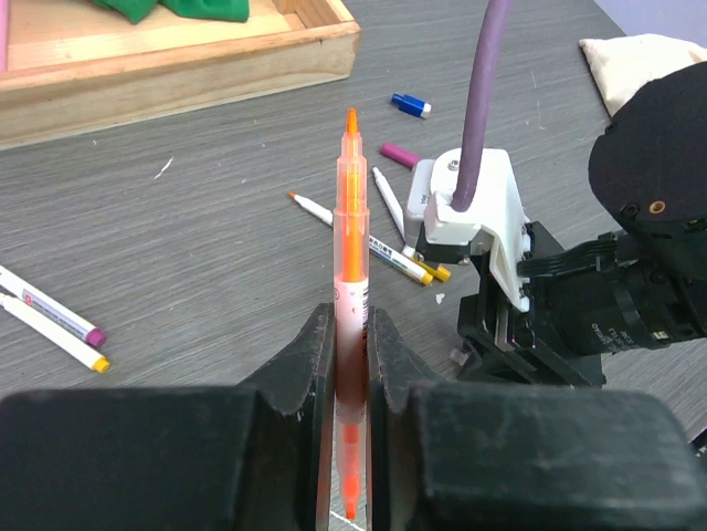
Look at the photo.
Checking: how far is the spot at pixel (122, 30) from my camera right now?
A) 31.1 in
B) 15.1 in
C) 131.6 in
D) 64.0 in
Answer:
B) 15.1 in
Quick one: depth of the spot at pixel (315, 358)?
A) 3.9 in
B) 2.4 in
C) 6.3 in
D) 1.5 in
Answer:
A) 3.9 in
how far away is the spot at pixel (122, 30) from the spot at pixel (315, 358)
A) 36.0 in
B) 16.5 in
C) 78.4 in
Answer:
B) 16.5 in
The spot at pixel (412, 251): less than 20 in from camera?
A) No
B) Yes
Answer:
B) Yes
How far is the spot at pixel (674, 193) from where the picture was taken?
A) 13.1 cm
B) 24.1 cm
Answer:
A) 13.1 cm
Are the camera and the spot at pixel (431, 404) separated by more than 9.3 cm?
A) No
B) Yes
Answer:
A) No
